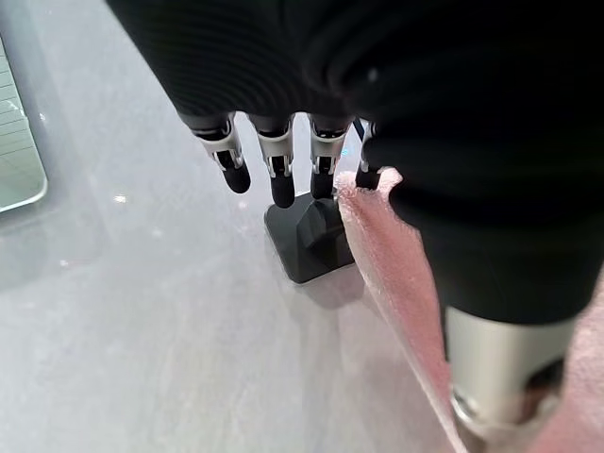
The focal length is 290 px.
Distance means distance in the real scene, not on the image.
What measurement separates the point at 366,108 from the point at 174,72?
0.159 ft

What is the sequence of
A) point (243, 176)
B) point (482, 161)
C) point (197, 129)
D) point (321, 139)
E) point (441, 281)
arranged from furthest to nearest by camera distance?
point (243, 176)
point (321, 139)
point (197, 129)
point (441, 281)
point (482, 161)

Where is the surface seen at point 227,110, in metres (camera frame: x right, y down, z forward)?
(-0.023, -0.039, 0.086)

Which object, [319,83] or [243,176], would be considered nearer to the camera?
[319,83]

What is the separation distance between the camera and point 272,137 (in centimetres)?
13.4

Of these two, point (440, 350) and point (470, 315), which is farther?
point (440, 350)

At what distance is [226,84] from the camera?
76 millimetres

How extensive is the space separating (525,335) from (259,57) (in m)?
0.086

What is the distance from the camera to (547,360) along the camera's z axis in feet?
0.222

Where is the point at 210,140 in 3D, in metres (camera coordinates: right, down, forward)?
(-0.041, -0.045, 0.126)

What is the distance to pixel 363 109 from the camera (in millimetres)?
62

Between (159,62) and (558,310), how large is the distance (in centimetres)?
10.4

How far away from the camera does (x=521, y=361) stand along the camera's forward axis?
0.068 meters

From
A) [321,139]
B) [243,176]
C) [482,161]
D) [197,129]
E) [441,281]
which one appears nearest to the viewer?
[482,161]

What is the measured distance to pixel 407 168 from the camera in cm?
6.2

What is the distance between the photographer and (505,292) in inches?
2.38

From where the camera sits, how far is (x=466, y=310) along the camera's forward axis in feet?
0.225

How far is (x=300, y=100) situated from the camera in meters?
0.080

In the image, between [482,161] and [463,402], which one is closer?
[482,161]

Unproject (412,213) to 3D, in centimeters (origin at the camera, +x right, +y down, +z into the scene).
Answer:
(2.4, -0.7, 6.6)

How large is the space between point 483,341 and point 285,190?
4.91 inches

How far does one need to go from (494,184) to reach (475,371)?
2.00 inches
